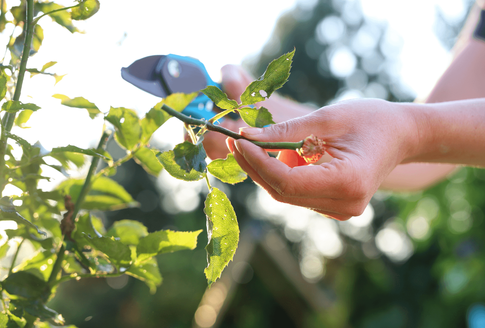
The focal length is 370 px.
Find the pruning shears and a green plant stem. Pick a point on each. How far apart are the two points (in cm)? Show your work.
Pruning shears: pixel (173, 80), depth ≈ 34.9 cm
Green plant stem: pixel (79, 203), depth ≈ 28.6 cm
Difference across the image ≈ 12.5 cm
Depth difference = 34.9 − 28.6 = 6.3 cm
Distance = √(difference across the image² + depth difference²) = √(12.5² + 6.3²) = 14.0 cm
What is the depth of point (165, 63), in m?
0.34
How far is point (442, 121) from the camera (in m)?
0.35
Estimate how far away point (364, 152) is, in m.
0.27
